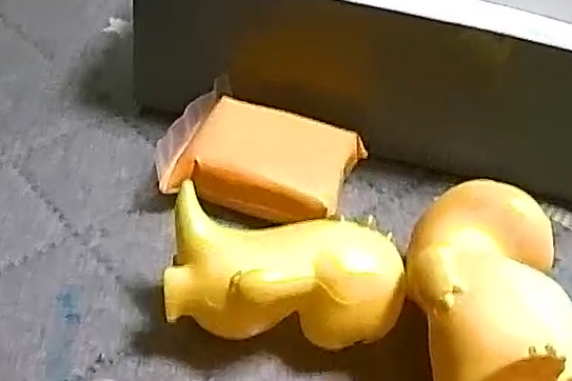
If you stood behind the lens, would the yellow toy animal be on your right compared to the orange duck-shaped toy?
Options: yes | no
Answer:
no
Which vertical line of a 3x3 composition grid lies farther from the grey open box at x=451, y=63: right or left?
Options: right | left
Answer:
left
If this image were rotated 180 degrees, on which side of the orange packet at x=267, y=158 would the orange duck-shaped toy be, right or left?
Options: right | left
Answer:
left
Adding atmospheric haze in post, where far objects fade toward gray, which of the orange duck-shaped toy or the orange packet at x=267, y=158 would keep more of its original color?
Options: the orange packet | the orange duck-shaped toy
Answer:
the orange duck-shaped toy
